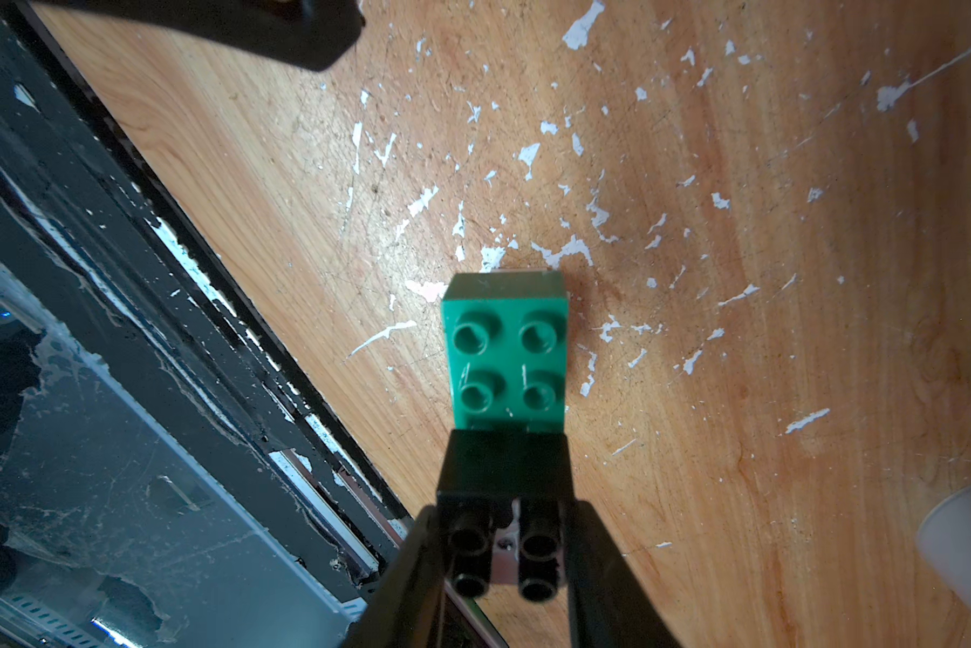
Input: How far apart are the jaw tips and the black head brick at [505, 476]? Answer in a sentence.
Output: The black head brick at [505, 476] is 1.8 centimeters away.
